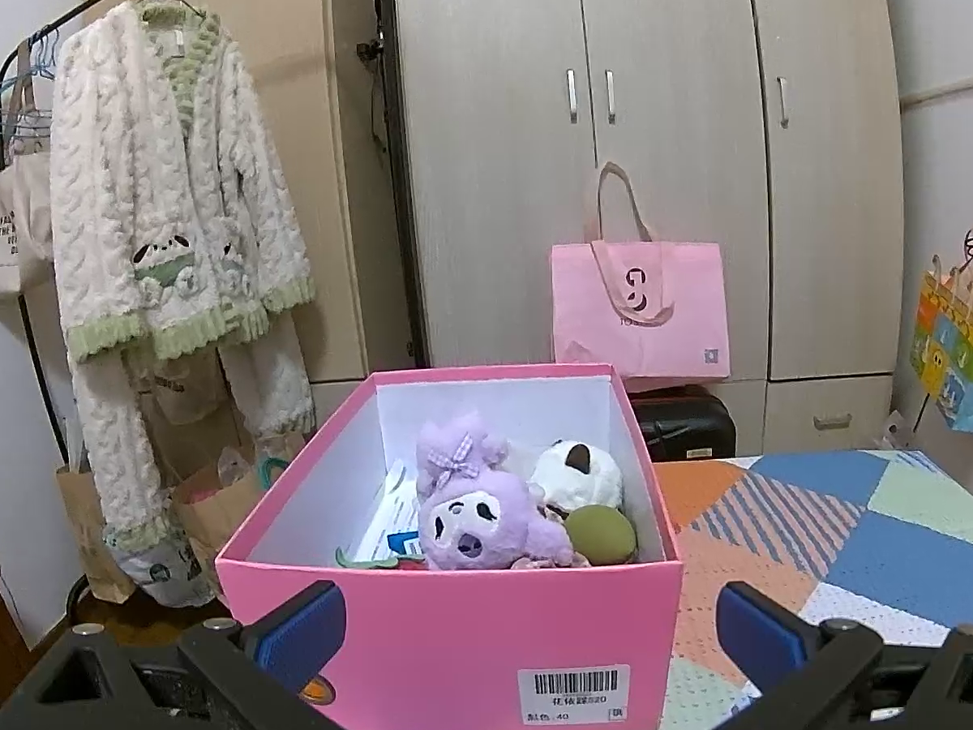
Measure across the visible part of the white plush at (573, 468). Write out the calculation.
True size: about 4.7 cm
Endpoints: (570, 440), (579, 508)
Apparent size = sqrt((579 - 570)^2 + (508 - 440)^2) = 69 px
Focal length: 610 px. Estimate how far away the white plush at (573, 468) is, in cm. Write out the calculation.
Distance from the camera = focal length * true size / apparent size = 610 * 4.7 / 69 = 41.6 cm
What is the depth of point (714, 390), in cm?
121.4
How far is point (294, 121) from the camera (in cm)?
107.6
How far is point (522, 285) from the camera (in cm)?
112.6
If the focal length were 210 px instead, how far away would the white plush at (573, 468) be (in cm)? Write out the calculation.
Distance from the camera = focal length * true size / apparent size = 210 * 4.7 / 69 = 14.3 cm
